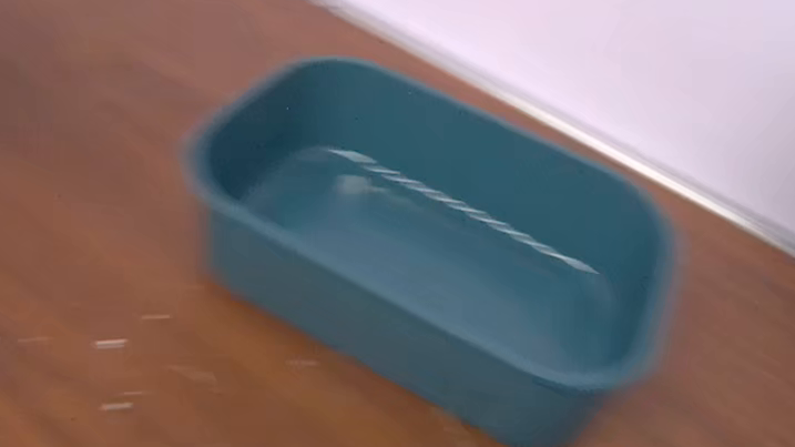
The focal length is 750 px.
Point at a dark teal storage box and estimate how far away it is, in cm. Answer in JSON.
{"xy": [442, 244], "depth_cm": 47.1}
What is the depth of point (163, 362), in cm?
37.0
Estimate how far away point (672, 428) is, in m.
0.404
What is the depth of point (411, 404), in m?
0.380
